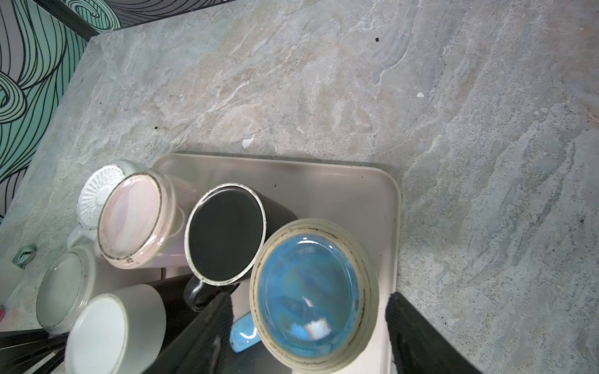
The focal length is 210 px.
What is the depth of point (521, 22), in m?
0.268
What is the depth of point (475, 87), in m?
0.258
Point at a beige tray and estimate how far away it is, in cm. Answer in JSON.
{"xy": [352, 196], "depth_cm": 25.5}
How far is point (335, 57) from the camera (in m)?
0.332
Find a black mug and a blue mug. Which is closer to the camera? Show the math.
Black mug: at (236, 217), depth ≈ 18.4 cm
Blue mug: at (310, 317), depth ≈ 12.7 cm
Compare the depths: 12.7 < 18.4
Closer: blue mug
